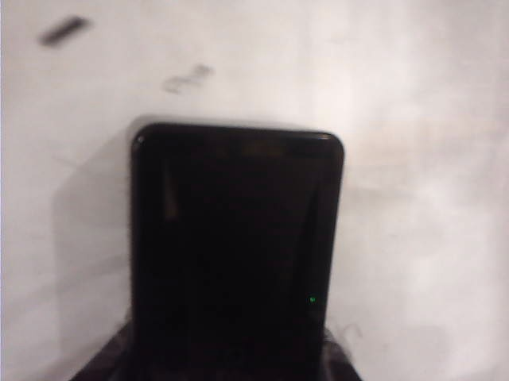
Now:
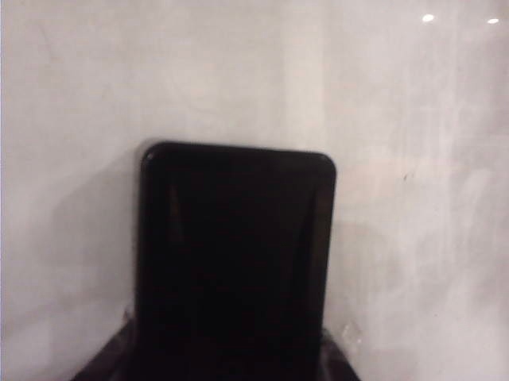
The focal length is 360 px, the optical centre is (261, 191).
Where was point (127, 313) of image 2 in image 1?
moved
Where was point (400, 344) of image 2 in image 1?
[402, 277]
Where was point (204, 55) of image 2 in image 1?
out of view
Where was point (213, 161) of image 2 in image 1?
moved
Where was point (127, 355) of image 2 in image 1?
on the gripper
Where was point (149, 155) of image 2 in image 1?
moved
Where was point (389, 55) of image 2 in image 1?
out of view
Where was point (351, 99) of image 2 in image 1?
out of view
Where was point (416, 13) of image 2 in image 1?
out of view
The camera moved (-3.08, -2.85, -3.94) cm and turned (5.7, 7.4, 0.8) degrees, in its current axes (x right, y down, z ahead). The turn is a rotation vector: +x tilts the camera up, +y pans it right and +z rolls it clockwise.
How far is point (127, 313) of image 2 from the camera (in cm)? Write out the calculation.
In image 1: it moved, so can't triangulate
Depth by eye ≈ 9.9 cm
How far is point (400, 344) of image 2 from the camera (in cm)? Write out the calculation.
In image 1: (402, 277)
Lens distortion: small
Corrected for the turn = (402, 277) rotated by (-5.7, -7.4, -0.8) degrees = (355, 310)
Shift in x = 355 - 400 = -45 px
Pixels from centre = 355 - 261 = 94 px
Depth = (focal length * move right - pixels from centre * move ahead) / shift = (360 * (-3.08) - 94 * (-3.94)) / (-45) = (-1108.8 - (-370.36)) / (-45) = -738.44 / (-45) = 16.4 cm
